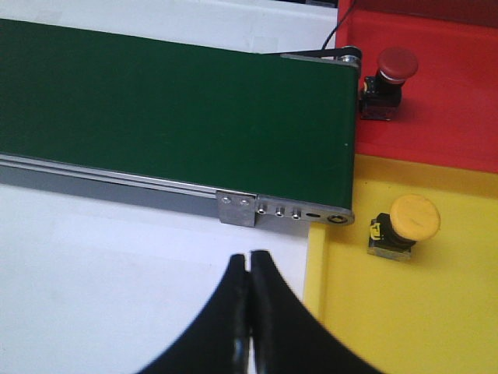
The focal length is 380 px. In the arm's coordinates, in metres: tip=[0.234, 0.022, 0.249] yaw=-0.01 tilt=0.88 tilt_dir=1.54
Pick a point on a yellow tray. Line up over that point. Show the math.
Yellow tray: pixel (421, 315)
Going straight down, the gripper lands at: (252, 356)
Gap right in the picture ≈ 0.147 m
Gap up in the picture ≈ 0.030 m
Picture right, in the arm's axes = (cos(yaw), sin(yaw)) = (cos(-0.01), sin(-0.01)) = (1.000, -0.010)
Picture up, in the arm's axes = (-sin(yaw), cos(yaw)) = (0.010, 1.000)
Move = gap right × picture right + gap up × picture up = 0.147 × (1.000, -0.010) + 0.030 × (0.010, 1.000) = (0.147, 0.029) m
Target = tip + move = (0.234, 0.022) + (0.147, 0.029) = (0.381, 0.051) m
Length of the move = √(0.147² + 0.029²) = 0.150 m
Already lined up (within 0.02 m)? 0.150 ≥ 0.02, so no
